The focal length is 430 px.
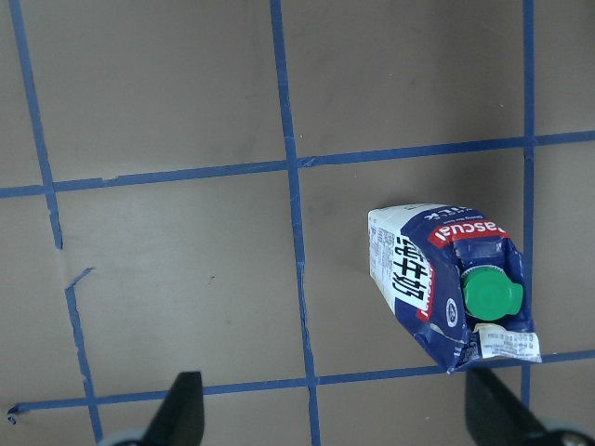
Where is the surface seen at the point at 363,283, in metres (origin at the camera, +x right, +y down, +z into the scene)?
(0.068, 0.064, 0.456)

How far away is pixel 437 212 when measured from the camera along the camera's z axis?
318mm

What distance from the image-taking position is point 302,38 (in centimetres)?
40.9

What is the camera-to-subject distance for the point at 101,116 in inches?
16.53

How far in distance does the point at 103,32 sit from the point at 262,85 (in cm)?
15.6

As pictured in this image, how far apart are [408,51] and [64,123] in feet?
1.114

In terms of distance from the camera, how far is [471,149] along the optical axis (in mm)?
430

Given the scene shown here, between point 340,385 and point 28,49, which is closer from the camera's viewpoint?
point 28,49

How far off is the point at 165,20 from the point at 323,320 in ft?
1.100

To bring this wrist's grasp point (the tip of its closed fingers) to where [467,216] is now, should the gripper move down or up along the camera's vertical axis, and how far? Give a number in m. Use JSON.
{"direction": "up", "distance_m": 0.062}

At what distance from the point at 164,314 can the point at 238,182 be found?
6.40 inches

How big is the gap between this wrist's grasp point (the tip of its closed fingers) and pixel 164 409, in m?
0.064

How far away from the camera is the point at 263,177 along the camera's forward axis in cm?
43.3

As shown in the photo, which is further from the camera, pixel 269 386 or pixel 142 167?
pixel 269 386

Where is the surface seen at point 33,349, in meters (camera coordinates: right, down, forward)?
(-0.287, 0.137, 0.465)

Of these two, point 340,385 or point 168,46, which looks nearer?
point 168,46

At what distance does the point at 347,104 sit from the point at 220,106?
123mm

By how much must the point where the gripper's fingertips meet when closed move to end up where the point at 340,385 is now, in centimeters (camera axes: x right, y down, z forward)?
(3.4, 12.2, 31.8)

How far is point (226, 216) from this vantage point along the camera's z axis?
17.32 inches

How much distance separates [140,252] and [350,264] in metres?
0.217

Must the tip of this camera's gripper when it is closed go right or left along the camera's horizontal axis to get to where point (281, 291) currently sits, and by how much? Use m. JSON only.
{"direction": "left", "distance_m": 0.031}

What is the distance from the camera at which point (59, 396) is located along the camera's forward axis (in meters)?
0.476

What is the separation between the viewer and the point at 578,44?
0.413 metres

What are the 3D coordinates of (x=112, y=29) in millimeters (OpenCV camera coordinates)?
(-175, -182, 405)

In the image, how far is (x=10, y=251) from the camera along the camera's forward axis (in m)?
0.444
